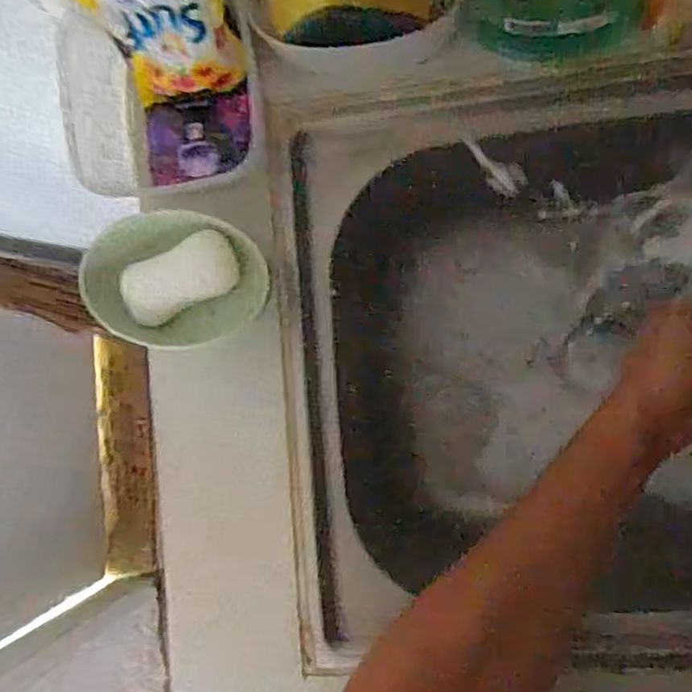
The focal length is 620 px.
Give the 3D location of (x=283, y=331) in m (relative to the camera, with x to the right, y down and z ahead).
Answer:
(-0.043, -0.010, 0.446)

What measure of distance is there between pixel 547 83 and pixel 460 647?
0.36 m

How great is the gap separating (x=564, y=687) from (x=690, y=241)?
28.7 centimetres

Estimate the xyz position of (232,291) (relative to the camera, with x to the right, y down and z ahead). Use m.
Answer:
(-0.074, -0.036, 0.427)

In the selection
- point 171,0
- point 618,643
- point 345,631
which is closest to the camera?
point 618,643

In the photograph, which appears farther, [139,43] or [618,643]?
[139,43]

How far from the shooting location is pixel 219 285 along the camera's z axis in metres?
0.43

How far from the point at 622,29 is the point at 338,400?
0.30m

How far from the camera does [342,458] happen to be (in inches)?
17.90

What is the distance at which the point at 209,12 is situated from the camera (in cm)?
39.5

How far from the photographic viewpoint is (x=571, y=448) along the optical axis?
0.39 meters

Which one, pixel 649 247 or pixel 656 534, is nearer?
pixel 656 534

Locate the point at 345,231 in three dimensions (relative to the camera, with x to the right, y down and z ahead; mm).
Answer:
(0, -83, 457)

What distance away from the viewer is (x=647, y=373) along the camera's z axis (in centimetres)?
39.0

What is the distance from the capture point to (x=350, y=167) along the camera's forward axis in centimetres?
45.1

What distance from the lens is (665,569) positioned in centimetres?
35.0

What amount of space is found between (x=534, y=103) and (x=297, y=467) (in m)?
0.30

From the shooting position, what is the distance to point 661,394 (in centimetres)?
38.2

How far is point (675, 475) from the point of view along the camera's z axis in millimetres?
366

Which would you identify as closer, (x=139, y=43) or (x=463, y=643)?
(x=463, y=643)

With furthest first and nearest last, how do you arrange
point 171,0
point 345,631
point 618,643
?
point 345,631 → point 171,0 → point 618,643

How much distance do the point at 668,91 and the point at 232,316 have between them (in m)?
0.32

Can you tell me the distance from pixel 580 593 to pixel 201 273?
313 mm
